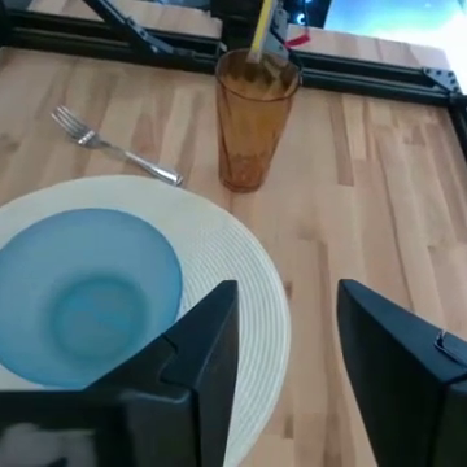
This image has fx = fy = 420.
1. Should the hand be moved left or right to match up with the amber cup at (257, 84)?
left
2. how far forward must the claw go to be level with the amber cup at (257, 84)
15.5 in
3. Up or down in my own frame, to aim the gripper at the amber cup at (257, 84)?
up
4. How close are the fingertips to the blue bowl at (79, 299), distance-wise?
15.0 in
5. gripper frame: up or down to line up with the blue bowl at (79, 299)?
down
